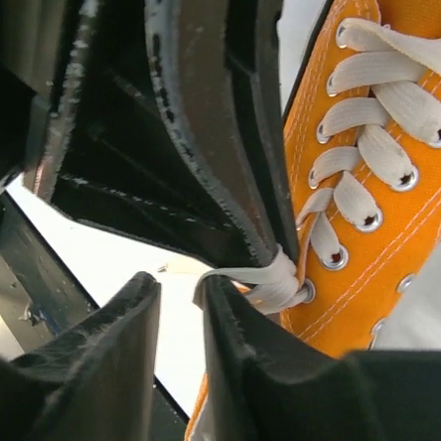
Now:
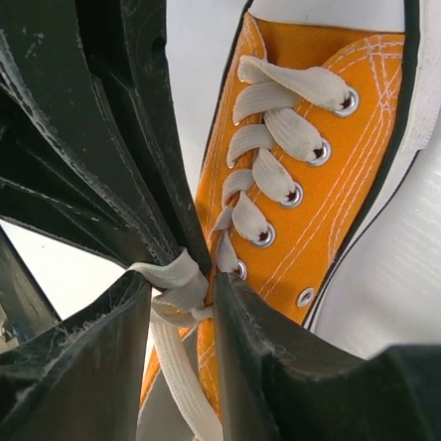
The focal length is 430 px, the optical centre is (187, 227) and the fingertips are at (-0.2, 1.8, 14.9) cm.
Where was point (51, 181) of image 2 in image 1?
[141, 181]
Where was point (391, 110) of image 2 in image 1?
out of view
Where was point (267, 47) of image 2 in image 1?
[382, 9]
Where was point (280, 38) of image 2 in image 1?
out of view
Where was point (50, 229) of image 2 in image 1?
[129, 230]
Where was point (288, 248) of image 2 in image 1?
[395, 234]
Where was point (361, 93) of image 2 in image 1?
out of view
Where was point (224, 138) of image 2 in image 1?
[314, 110]
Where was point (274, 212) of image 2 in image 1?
[385, 195]
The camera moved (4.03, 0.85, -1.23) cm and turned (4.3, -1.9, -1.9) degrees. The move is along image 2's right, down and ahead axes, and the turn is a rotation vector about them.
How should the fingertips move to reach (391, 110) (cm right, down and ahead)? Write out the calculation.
In image 1: out of view, so can't triangulate
Estimated depth ≈ 13.6 cm
Right of the camera = (x - centre x) · depth / focal length = (391 - 187) · 13.6 / 430 = 6.5 cm
Down from the camera = (y - centre y) · depth / focal length = (110 - 227) · 13.6 / 430 = -3.7 cm
Offset = (right, down, depth) - fingertips = (6.5, -3.7, 13.6) - (-0.2, 1.8, 14.9) = (6.7, -5.5, -1.3) cm
Between the fingers? no
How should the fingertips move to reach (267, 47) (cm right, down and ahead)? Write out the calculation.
In image 1: (382, 9)
Lens distortion: small
Corrected for the turn = (382, 9) rotated by (-4.3, 1.9, 1.9) degrees = (399, 52)
Disparity in x = 399 - 267 = 132 px
Pixels from centre = 399 - 187 = 212 px
Depth = (focal length · move right - pixels from centre · move ahead) / disparity = (430 · 4.03 - 212 · (-1.23)) / 132 = (1732.9 - (-260.76)) / 132 = 1993.66 / 132 = 15.1 cm
Right of the camera = (x - centre x) · depth / focal length = (267 - 187) · 15.1 / 430 = 2.8 cm
Down from the camera = (y - centre y) · depth / focal length = (47 - 227) · 15.1 / 430 = -6.3 cm
Offset = (right, down, depth) - fingertips = (2.8, -6.3, 15.1) - (-0.2, 1.8, 14.9) = (3.0, -8.1, 0.2) cm
Between the fingers? no
